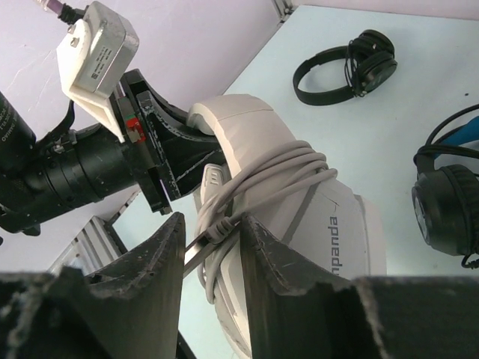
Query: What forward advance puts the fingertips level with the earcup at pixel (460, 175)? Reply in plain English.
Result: Around 0.135 meters to go.
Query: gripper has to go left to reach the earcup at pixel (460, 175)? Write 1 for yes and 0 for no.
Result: 0
